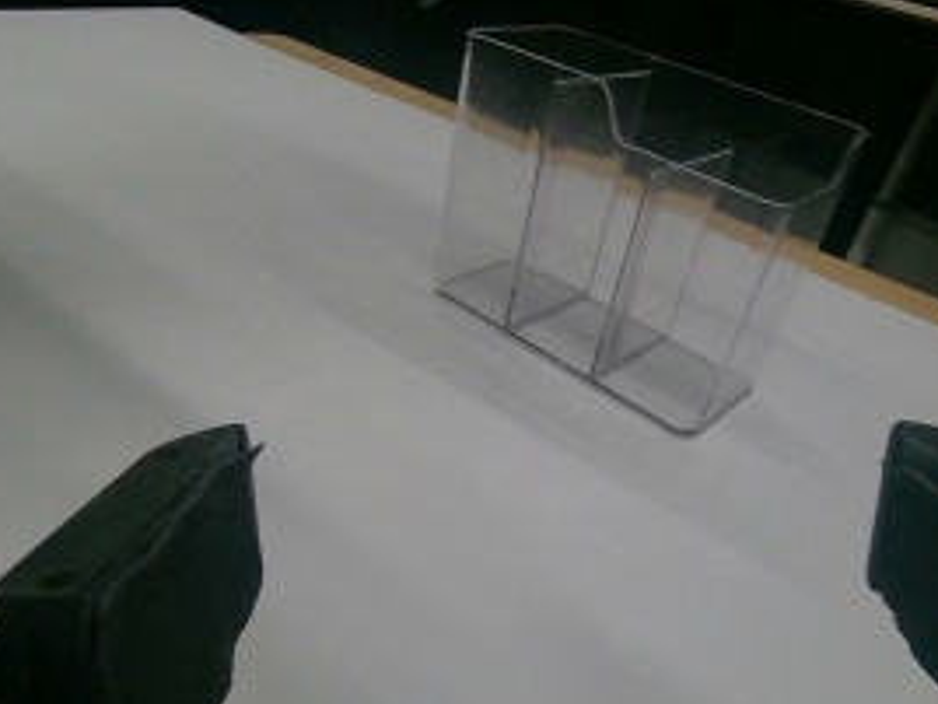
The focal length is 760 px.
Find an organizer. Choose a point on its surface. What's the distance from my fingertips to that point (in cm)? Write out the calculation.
Where the fingertips would meet: pixel (556, 457), depth ~ 11.2 cm
Organizer: pixel (642, 190), depth ~ 23.3 cm
Forward = object depth - fingertip depth = 23.3 - 11.2 = 12.1 cm
Right of the fingertips ~ 3.6 cm
Down from the fingertips ~ -7.5 cm
Distance = sqrt(forward**2 + right**2 + down**2) = sqrt(12.1**2 + 3.6**2 + (-7.5)**2) = 14.7 cm
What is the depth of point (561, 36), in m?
0.294
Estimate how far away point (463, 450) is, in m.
0.243
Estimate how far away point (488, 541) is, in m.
0.212
